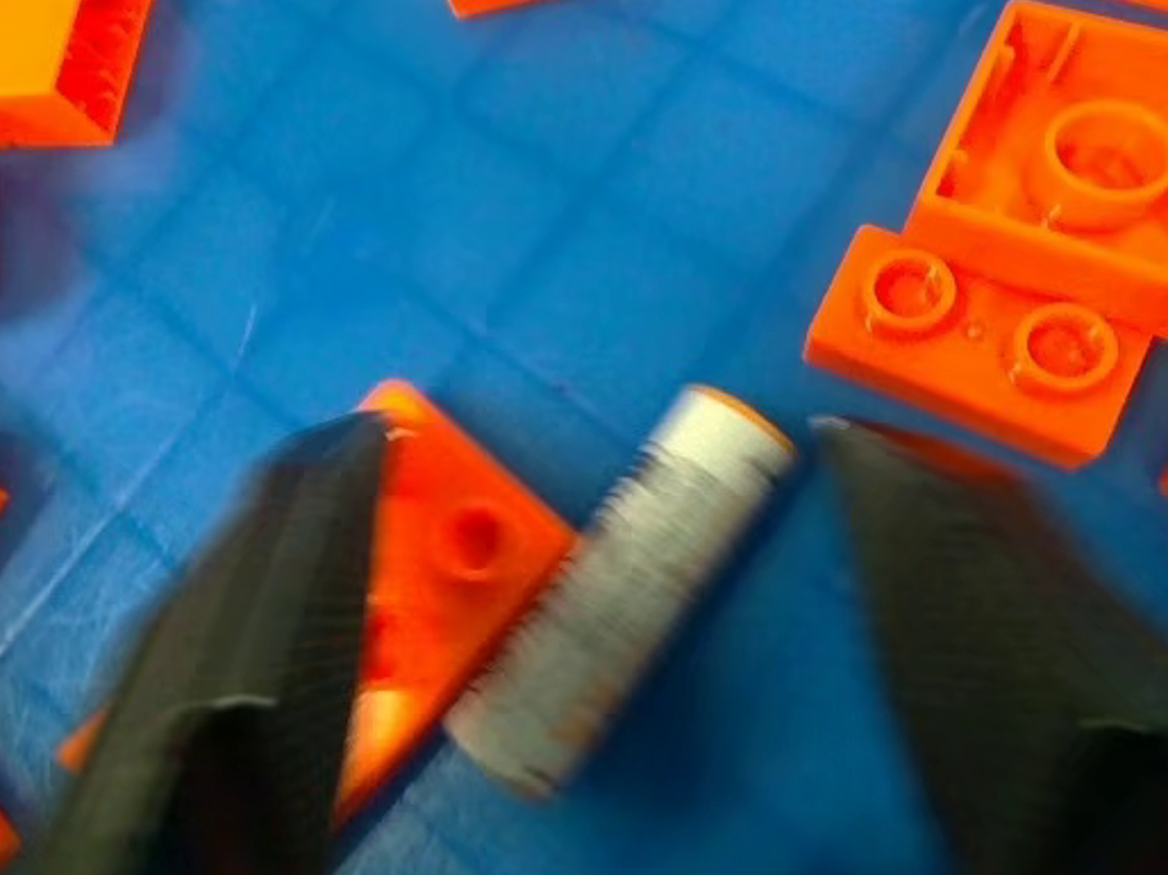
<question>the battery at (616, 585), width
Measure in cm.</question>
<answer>1.4</answer>
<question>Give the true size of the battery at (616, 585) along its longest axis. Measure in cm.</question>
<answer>5.0</answer>
